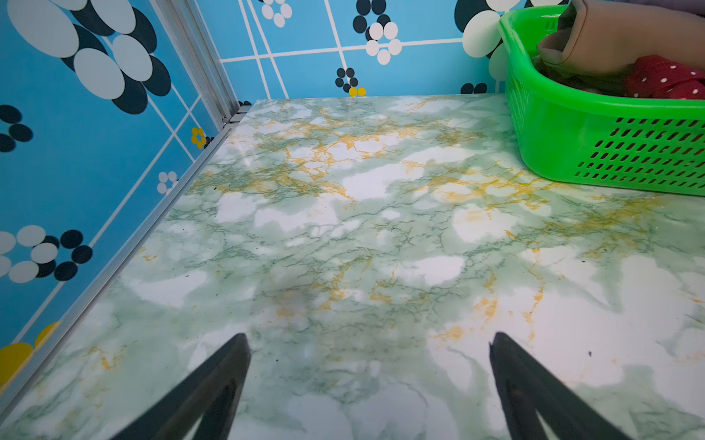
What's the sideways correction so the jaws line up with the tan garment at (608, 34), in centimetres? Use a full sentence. The horizontal offset in the image from the tool tip to the tan garment at (608, 34) is 22.0 centimetres to the right.
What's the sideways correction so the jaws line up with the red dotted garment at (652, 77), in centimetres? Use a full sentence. The horizontal offset in the image from the tool tip to the red dotted garment at (652, 77) is 24.3 centimetres to the right.
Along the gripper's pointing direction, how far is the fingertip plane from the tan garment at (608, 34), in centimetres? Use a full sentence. In the pointing direction, the distance still to close between the jaws and the tan garment at (608, 34) is 20.2 centimetres.
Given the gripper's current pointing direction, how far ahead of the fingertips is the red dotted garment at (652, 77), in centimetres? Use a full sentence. Only counting the approach direction, the red dotted garment at (652, 77) is forward of the fingertip plane by 16.9 centimetres.
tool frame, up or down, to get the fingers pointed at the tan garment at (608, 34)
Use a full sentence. To aim directly at the tan garment at (608, 34), the end effector must shift, in its own frame, up.
